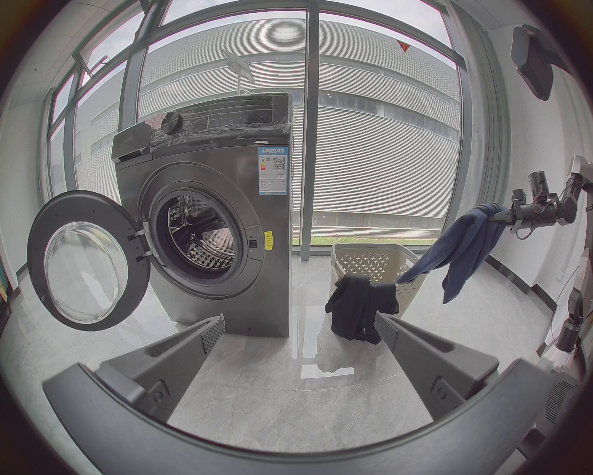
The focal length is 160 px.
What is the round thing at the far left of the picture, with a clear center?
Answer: It's the open door of the washing machine.
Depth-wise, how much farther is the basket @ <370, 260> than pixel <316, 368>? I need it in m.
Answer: 0.227
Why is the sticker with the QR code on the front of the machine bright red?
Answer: It's not red; it's blue and white.
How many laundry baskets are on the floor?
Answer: One.
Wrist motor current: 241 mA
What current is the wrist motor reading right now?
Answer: 241 mA.
